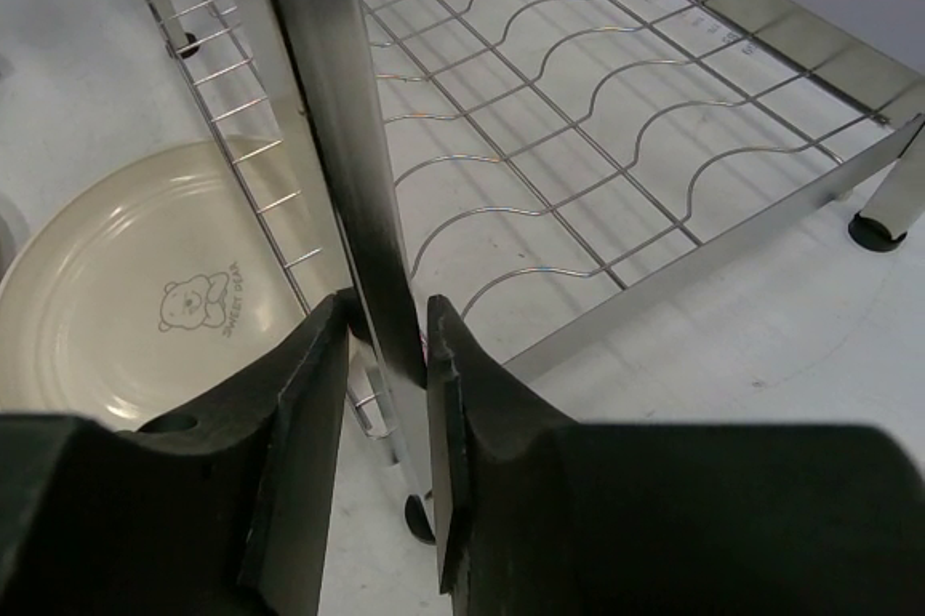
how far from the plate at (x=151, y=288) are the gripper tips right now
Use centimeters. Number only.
23.2

